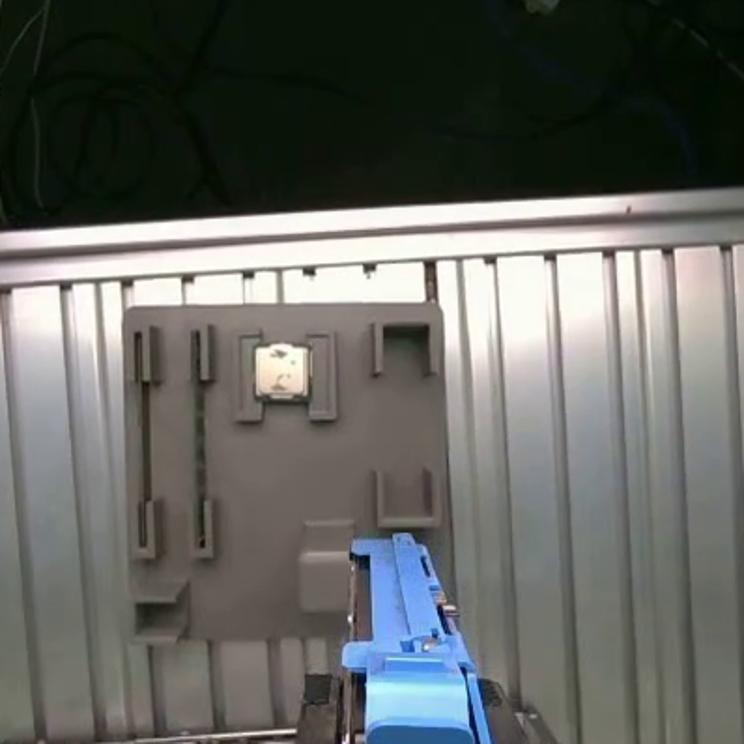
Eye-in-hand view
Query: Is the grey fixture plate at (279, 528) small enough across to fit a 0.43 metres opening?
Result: yes
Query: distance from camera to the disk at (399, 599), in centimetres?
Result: 18.3 centimetres
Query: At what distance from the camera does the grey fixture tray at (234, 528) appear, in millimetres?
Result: 480 millimetres
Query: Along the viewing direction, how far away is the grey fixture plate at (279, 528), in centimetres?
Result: 48.1 centimetres
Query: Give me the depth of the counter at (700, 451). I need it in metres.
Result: 0.495 metres
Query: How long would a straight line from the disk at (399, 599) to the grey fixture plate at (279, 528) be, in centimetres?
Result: 30.6 centimetres
